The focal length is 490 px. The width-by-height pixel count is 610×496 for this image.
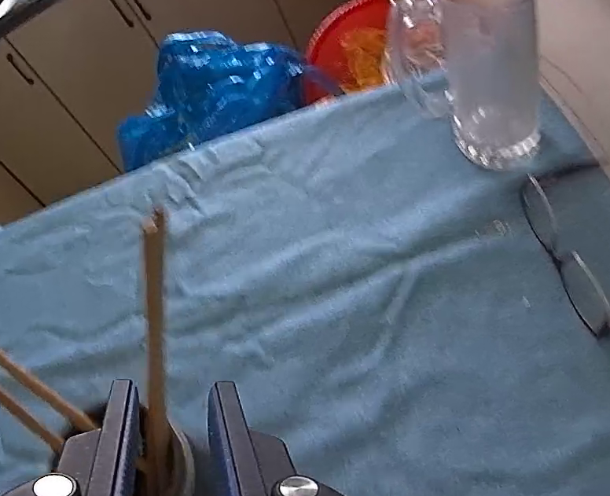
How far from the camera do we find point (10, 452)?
13.38 inches

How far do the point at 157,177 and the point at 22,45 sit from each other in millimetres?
1045

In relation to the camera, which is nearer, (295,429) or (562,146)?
(295,429)

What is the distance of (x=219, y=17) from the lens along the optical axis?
123.6 centimetres

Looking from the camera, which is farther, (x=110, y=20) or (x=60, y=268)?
(x=110, y=20)

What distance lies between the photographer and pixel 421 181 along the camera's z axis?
39.8 centimetres

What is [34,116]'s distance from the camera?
1.339 meters

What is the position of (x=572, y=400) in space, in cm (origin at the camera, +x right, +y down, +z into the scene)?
(17.9, 9.0, 26.6)

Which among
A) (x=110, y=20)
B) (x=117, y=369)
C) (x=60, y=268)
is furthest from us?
(x=110, y=20)

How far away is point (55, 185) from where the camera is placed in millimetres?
1587

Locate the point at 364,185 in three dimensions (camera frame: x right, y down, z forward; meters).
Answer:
(0.052, -0.052, 0.412)

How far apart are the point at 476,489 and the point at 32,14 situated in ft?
4.678

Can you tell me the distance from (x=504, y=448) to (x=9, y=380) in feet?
1.400

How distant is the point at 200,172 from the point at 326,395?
27.0 cm

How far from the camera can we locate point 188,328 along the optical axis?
14.75 inches

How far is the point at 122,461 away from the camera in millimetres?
85

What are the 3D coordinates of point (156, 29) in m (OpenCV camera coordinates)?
(-0.386, -0.625, 1.220)

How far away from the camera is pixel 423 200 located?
386 millimetres

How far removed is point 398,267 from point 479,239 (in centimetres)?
6.7

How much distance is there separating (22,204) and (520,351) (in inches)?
67.07

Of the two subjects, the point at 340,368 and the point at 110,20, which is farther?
the point at 110,20

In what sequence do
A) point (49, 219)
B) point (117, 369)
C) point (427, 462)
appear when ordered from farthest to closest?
point (49, 219)
point (117, 369)
point (427, 462)

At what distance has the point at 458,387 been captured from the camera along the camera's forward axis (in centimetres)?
29.4
